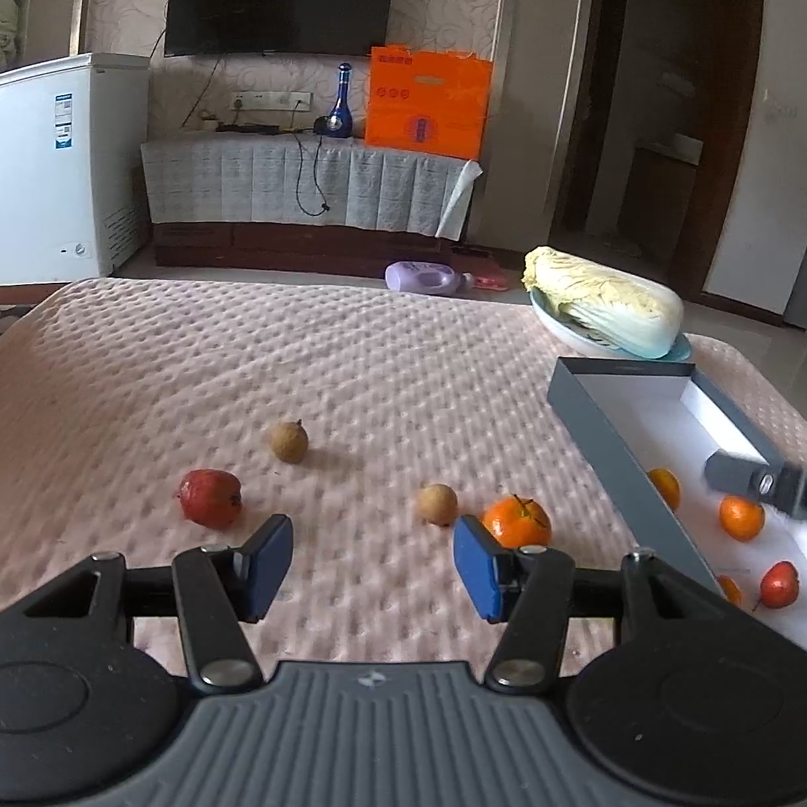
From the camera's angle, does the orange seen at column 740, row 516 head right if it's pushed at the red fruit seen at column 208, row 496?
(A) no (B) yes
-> A
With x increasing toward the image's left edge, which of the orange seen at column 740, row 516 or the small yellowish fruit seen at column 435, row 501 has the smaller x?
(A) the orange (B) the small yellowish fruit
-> A
